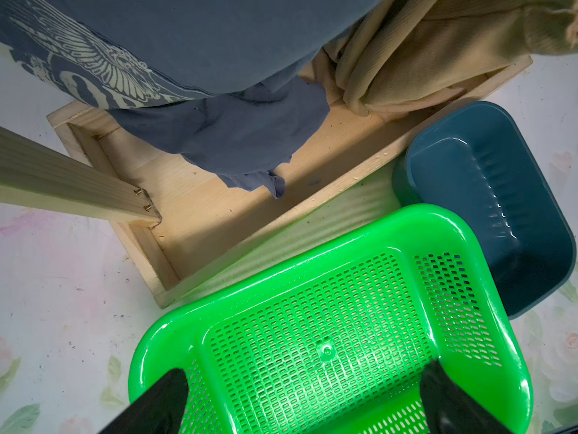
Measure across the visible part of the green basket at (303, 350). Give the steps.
Actual size ≈ 35.2 cm
Edges: (160, 319), (507, 319)
Size in pixels = 507 − 160 = 347 px
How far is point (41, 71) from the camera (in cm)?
19.4
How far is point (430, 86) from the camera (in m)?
0.24
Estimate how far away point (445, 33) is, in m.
0.21
